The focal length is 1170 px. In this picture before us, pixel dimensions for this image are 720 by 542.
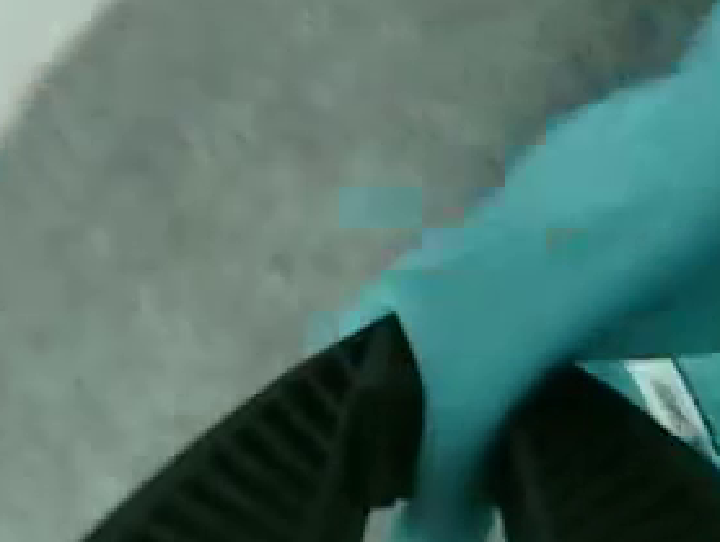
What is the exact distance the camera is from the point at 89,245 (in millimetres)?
400

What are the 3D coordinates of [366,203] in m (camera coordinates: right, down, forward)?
(0.002, -0.019, 0.335)

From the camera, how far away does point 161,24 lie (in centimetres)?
38.7

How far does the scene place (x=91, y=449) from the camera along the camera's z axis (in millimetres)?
390

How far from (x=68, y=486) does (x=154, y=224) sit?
3.43 inches

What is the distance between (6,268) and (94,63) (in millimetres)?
77

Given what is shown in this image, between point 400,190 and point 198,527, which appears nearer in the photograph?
point 198,527

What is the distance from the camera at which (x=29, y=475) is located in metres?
0.41

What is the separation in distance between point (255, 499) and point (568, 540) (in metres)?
0.03

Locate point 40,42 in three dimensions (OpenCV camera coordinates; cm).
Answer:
(-11.6, -8.4, 43.9)

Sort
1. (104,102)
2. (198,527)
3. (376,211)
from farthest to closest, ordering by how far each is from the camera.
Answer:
1. (104,102)
2. (376,211)
3. (198,527)

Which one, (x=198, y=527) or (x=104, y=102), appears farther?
(x=104, y=102)

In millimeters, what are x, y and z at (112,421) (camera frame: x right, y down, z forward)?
(-77, 46, 387)

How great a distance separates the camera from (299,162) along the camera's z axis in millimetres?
350

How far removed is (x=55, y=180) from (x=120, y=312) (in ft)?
0.18

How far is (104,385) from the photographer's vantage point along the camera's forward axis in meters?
0.39

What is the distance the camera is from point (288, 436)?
0.11 m

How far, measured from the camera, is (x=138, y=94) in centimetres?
39.1

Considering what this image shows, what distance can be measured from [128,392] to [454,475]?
0.897 feet

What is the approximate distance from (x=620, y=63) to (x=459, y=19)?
0.169 feet

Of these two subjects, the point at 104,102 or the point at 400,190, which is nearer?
the point at 400,190

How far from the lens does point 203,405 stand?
14.36 inches

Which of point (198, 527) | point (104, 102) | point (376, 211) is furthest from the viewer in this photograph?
point (104, 102)
